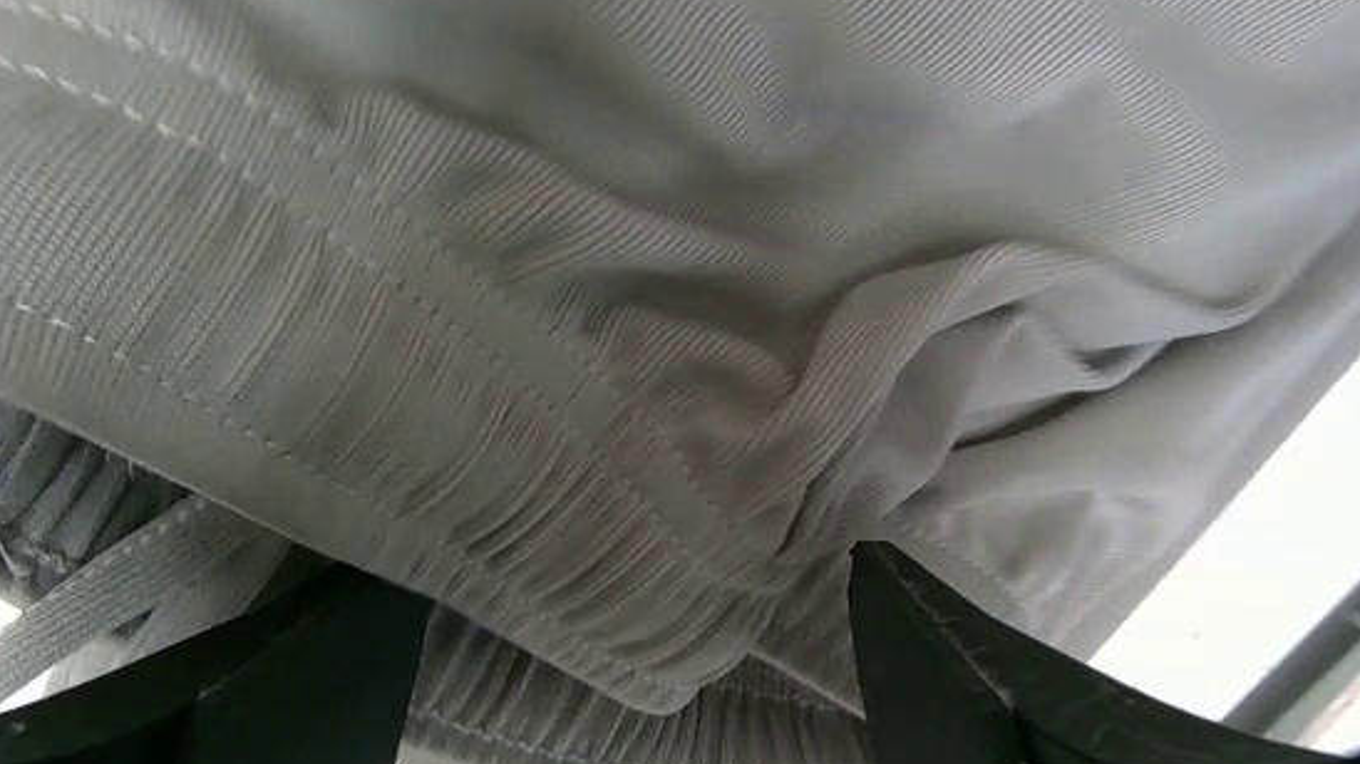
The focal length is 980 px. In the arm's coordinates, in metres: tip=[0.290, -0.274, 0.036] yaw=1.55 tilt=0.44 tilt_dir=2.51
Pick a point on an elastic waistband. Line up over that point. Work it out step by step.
Elastic waistband: at (514, 465)
Where the gripper would land: (633, 560)
Offset right in the image ≈ -0.018 m
Offset up in the image ≈ 0.031 m
Image right, in the arm's axes = (cos(yaw), sin(yaw)) = (cos(1.55), sin(1.55)) = (0.021, 1.000)
Image up, in the arm's axes = (-sin(yaw), cos(yaw)) = (-1.000, 0.021)
Move = offset right × image right + offset up × image up = -0.018 × (0.021, 1.000) + 0.031 × (-1.000, 0.021) = (-0.031, -0.017) m
New position = tip + move = (0.290, -0.274) + (-0.031, -0.017) = (0.259, -0.291) m
Distance to move = √((-0.031)² + (-0.017)²) = 0.035 m
Lined up to begin with (within 0.02 m)? 0.035 ≥ 0.02, so no
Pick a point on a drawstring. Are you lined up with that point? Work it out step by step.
Drawstring: at (68, 604)
Where the gripper would land: (633, 560)
Offset right in the image ≈ -0.071 m
Offset up in the image ≈ 0.018 m (as if seen from straight overhead; perspective puts the point's pixel below the landing spot)
Image right, in the arm's axes = (cos(yaw), sin(yaw)) = (cos(1.55), sin(1.55)) = (0.021, 1.000)
Image up, in the arm's axes = (-sin(yaw), cos(yaw)) = (-1.000, 0.021)
Move = offset right × image right + offset up × image up = -0.071 × (0.021, 1.000) + 0.018 × (-1.000, 0.021) = (-0.019, -0.071) m
New position = tip + move = (0.290, -0.274) + (-0.019, -0.071) = (0.271, -0.345) m
Distance to move = √((-0.019)² + (-0.071)²) = 0.073 m
Lined up (within 0.02 m)? 0.073 ≥ 0.02, so no
